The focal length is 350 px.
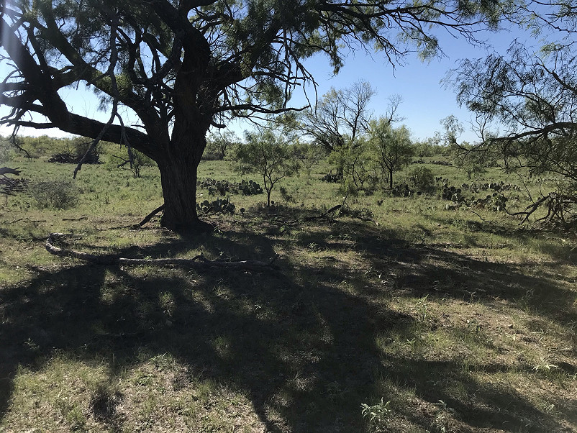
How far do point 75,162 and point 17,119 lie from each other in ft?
110

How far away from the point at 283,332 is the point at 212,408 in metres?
1.33

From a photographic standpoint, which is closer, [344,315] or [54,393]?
[54,393]

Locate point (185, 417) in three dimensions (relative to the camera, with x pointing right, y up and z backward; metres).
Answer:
(-0.81, -1.60, -2.77)

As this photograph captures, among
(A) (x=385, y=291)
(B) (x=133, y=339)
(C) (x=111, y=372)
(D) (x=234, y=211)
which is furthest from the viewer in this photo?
(D) (x=234, y=211)

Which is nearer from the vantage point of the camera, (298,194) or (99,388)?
(99,388)

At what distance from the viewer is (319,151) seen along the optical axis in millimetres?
26906

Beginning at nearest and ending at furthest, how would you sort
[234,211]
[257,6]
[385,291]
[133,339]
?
[133,339]
[385,291]
[257,6]
[234,211]

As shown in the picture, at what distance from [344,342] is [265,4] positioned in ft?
21.6

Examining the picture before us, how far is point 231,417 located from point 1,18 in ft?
24.9

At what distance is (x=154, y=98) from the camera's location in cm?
589

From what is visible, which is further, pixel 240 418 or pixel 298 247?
pixel 298 247

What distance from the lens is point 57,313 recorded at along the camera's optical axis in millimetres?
4473

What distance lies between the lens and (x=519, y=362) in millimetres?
3406

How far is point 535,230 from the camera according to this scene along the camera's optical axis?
8.96m

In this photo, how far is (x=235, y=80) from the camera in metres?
8.50

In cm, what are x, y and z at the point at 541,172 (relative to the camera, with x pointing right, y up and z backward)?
(514, 89, -709)

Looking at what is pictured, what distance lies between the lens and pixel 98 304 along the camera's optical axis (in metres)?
4.71

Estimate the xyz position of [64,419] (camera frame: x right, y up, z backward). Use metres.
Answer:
(-1.77, -1.61, -2.76)

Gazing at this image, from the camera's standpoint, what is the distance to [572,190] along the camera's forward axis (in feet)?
23.6

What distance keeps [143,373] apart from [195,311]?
1290 mm

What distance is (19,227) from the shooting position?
30.4ft

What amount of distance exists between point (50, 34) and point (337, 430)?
8154mm
